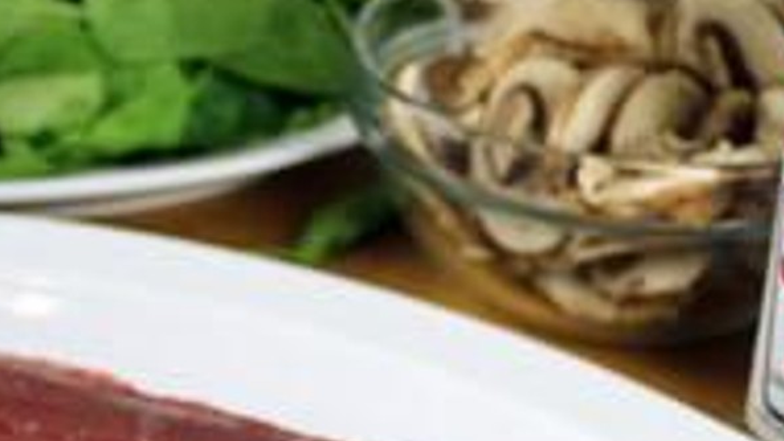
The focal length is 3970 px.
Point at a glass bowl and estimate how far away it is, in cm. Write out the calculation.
Position in the image: (555, 201)
Edges: (354, 78), (752, 318)
Apparent size = √((752 - 354)² + (318 - 78)²) = 465 px
Real size ≈ 12.0 cm
Depth = focal length · real size / apparent size = 3970 · 12.0 / 465 = 102.5 cm
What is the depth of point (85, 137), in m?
1.09
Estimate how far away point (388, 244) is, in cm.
110.3
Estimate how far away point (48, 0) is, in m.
1.09
